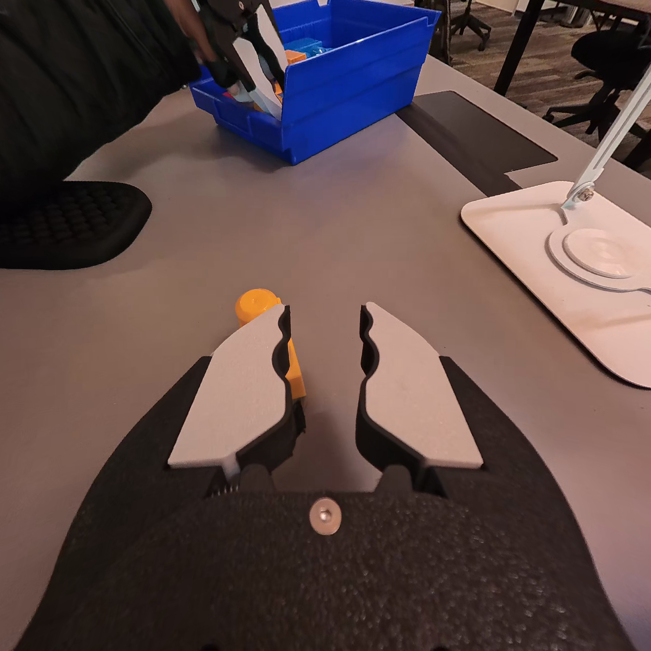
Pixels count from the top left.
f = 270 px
**Which lies at the greater depth: the table at pixel [326, 244] or the surface at [146, 383]?**
the table at pixel [326, 244]

**Which lies at the greater depth: the surface at [94, 117] or the surface at [0, 358]?**
the surface at [94, 117]

**Which lies at the greater depth: the surface at [390, 46] or the surface at [144, 369]?**
the surface at [390, 46]

**Which lies at the greater depth: the surface at [558, 314] or the surface at [496, 615]?**
the surface at [558, 314]

**Not the pixel distance, the real one: how far is the table at pixel [326, 244] from the surface at [144, 369], in mm? No need to be exact.**
194 mm

